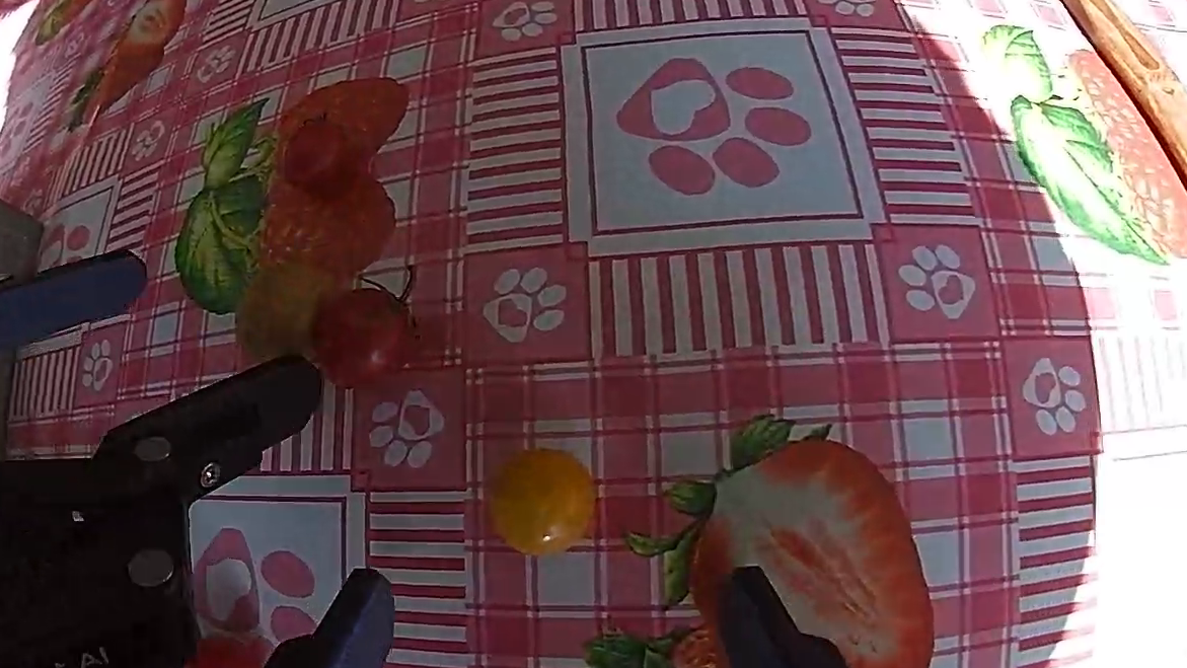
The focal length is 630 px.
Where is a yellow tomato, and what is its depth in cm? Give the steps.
Location: (541, 500)
Edge pixels: (488, 502), (597, 502)
Size in the image = 597 - 488 = 109 px
Actual size: about 2.3 cm
Depth = focal length * actual size / size in the image = 630 * 2.3 / 109 = 13.3 cm
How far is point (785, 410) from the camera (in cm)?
12.7
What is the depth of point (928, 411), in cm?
12.0
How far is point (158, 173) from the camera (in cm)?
18.7
